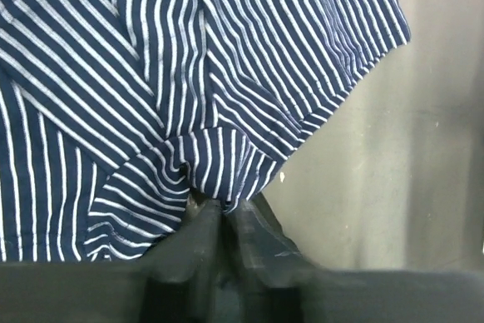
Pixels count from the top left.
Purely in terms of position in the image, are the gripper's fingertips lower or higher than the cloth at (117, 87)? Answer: In the image, the gripper's fingertips appear lower than the cloth at (117, 87).
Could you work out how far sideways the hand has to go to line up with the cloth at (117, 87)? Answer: Estimate: 5.0 cm left.
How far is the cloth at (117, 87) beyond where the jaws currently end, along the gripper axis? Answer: Still 4.1 cm.
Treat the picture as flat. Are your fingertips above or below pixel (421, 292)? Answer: The fingertips appear above pixel (421, 292) in the picture.
